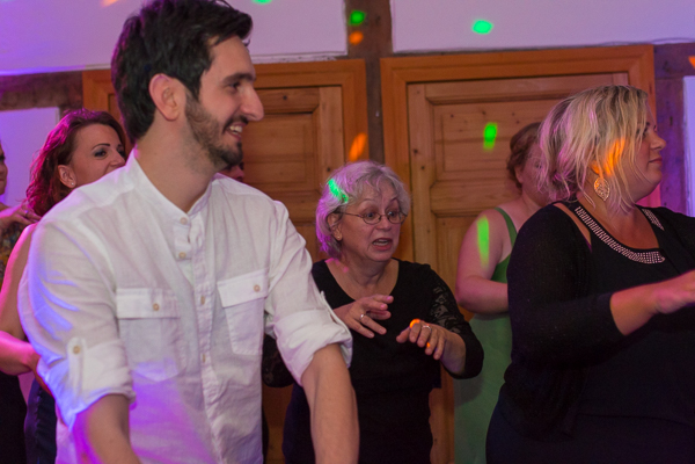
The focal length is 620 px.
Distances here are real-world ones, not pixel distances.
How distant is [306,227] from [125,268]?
2.21 metres

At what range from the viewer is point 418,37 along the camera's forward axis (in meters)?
3.38

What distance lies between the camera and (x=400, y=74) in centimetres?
337

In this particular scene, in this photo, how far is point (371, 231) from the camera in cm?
227

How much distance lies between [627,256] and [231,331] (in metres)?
1.00

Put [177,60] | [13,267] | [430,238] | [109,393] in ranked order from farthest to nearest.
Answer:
[430,238], [13,267], [177,60], [109,393]

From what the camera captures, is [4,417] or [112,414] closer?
[112,414]

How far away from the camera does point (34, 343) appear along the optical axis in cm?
115

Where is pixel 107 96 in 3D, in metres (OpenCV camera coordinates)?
(-1.33, -0.75, 3.42)

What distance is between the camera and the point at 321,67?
3371mm

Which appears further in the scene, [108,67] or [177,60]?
[108,67]

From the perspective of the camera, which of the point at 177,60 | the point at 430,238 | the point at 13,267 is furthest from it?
the point at 430,238

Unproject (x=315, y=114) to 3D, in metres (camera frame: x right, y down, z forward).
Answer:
(-0.18, -0.65, 3.42)

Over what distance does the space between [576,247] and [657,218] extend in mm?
351

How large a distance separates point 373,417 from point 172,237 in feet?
3.26

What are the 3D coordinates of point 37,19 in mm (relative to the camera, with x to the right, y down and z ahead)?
(-1726, -1184, 3436)

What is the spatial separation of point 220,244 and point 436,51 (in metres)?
2.35

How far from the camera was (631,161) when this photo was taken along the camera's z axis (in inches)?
64.4

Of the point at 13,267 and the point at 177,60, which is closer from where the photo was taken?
the point at 177,60

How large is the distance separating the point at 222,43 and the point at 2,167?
1568 mm

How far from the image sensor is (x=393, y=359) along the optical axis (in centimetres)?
208

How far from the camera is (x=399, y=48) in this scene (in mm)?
3383

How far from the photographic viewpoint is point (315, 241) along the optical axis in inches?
135
